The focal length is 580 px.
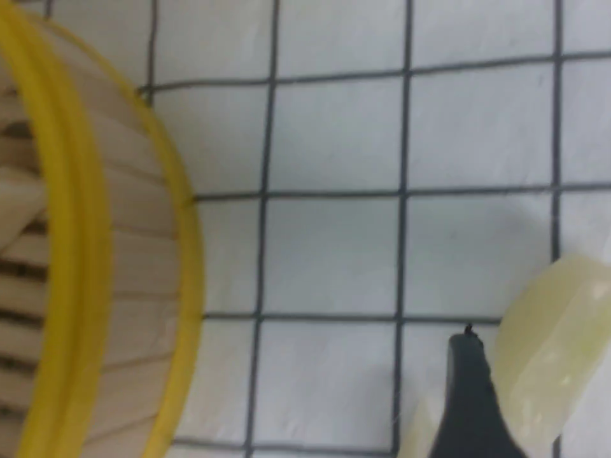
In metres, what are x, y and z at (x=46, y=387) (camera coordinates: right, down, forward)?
(-0.065, 0.040, 0.152)

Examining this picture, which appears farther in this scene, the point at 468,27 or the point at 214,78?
the point at 214,78

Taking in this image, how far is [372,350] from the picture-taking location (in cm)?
19.6

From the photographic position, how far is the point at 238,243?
216 mm

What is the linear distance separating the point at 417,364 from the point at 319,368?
34 millimetres

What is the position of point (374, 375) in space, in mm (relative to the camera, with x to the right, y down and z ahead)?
(23, 50, 194)

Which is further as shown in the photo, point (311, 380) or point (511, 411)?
point (311, 380)

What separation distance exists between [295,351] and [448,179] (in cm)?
8.0

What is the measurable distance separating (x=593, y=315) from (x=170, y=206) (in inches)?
5.58

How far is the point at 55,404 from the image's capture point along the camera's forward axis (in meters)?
0.152

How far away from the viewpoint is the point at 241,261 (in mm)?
215

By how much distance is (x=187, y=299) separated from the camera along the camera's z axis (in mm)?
203

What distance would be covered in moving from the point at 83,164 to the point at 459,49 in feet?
0.423

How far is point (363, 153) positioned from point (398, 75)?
1.22 inches

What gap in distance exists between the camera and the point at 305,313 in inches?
8.06

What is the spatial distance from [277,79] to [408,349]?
11.1 cm

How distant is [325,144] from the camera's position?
21.2cm

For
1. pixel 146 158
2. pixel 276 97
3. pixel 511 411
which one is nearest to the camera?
pixel 511 411

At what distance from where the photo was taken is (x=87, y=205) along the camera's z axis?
0.160 m

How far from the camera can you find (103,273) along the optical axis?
0.161m

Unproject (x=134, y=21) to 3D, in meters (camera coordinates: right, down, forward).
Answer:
(-0.069, -0.084, 0.243)

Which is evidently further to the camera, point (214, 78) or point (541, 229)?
point (214, 78)

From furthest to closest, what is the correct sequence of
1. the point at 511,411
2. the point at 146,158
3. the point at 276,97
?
the point at 276,97
the point at 146,158
the point at 511,411
